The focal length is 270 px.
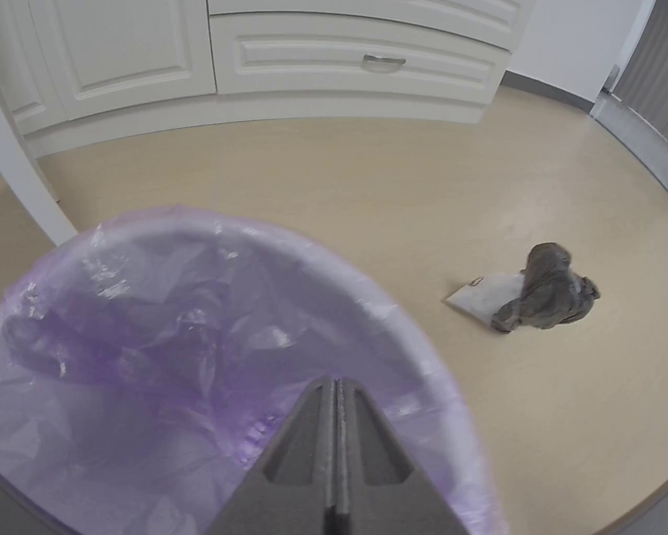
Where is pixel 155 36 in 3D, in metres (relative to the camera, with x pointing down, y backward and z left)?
(-0.465, -0.366, 0.371)

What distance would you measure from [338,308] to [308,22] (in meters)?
0.62

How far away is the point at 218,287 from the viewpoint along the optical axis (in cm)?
12.5

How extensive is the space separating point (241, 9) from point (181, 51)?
6.17 inches

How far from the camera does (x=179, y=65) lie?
1.436 feet

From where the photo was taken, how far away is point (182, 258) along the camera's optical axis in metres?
0.11

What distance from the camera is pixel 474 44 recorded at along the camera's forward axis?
512 millimetres

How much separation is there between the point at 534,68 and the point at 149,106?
1.89m

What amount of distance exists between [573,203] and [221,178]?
3.033ft

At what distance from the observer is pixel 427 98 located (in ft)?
2.13

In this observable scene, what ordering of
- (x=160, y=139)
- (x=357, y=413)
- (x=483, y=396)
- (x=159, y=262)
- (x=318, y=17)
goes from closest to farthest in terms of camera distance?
(x=357, y=413)
(x=159, y=262)
(x=483, y=396)
(x=318, y=17)
(x=160, y=139)

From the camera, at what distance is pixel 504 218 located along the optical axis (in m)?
0.51

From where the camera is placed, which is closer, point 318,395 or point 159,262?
point 318,395

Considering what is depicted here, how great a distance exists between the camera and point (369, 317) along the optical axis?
10.2cm

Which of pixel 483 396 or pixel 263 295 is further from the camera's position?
pixel 483 396

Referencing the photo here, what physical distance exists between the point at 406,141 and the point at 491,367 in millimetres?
549

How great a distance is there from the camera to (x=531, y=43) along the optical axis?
0.94 metres

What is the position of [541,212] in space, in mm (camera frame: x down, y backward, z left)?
(-124, -547, -508)

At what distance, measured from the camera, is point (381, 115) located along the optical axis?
0.68m

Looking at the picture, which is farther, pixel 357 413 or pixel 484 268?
pixel 484 268

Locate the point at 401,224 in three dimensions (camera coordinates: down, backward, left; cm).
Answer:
(-7.6, -46.5, -12.0)

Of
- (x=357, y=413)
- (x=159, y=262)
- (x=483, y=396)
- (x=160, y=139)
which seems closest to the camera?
(x=357, y=413)

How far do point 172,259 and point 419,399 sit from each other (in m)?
0.12
